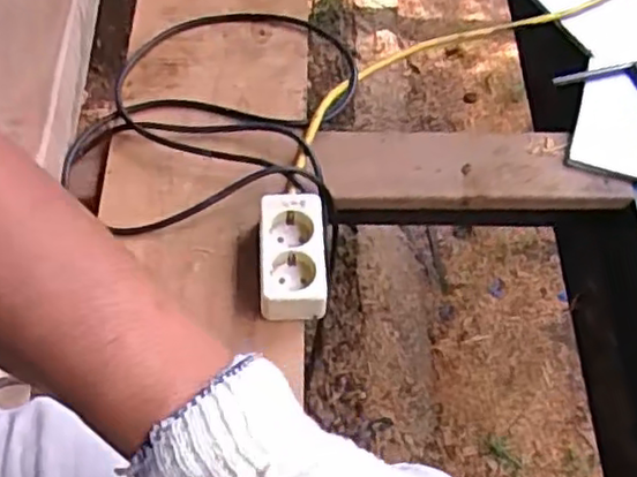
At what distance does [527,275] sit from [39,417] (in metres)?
1.611

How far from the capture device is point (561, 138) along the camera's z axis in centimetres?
82.1

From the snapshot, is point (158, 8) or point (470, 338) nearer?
point (158, 8)

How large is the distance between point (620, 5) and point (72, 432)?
2.681 ft

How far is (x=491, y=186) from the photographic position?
31.02 inches

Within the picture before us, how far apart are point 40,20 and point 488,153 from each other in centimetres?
48.3

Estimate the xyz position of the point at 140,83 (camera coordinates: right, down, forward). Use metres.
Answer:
(-0.190, -0.165, 0.817)

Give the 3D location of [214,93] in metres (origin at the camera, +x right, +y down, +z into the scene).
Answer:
(-0.109, -0.150, 0.799)

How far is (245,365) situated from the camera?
0.963ft

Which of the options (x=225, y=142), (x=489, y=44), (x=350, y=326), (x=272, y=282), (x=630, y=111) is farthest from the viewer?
(x=489, y=44)

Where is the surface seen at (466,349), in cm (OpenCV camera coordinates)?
(33.7, 25.4, 175.9)

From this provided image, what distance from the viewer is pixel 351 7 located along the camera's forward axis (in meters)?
2.457

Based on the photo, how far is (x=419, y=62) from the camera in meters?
2.328

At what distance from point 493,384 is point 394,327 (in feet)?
0.821

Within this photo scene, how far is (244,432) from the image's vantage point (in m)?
0.273

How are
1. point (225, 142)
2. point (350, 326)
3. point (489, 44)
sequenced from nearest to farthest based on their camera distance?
point (225, 142)
point (350, 326)
point (489, 44)

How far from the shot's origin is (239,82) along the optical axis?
810 mm

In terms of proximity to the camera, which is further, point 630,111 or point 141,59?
point 630,111

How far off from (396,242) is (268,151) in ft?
3.775

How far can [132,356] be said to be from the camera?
0.903 feet

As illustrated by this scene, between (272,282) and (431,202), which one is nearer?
(272,282)

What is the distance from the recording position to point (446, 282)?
1.861m

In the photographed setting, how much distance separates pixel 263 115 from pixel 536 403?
45.81 inches
